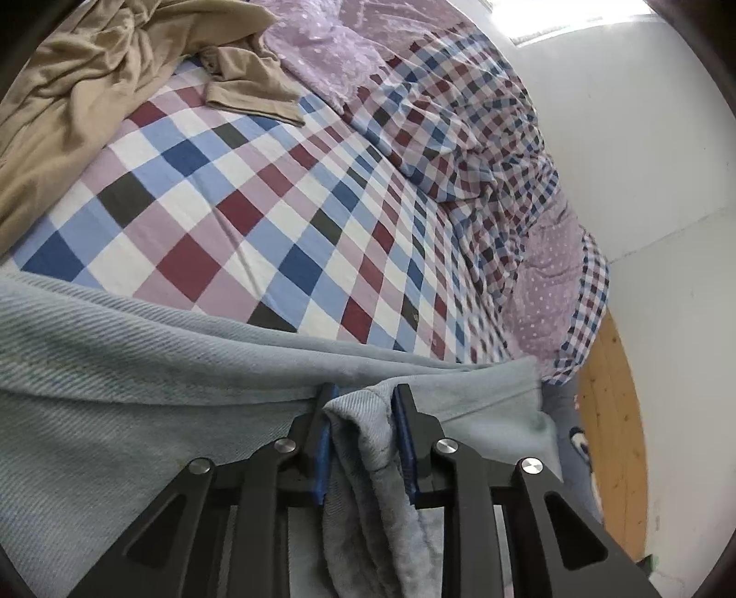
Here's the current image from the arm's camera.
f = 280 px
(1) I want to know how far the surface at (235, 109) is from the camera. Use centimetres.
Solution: 15.7 centimetres.
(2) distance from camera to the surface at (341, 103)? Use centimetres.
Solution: 28.2 centimetres.
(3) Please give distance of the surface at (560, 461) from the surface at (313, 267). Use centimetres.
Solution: 83.1 centimetres.
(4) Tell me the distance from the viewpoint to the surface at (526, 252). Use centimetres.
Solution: 63.4 centimetres.
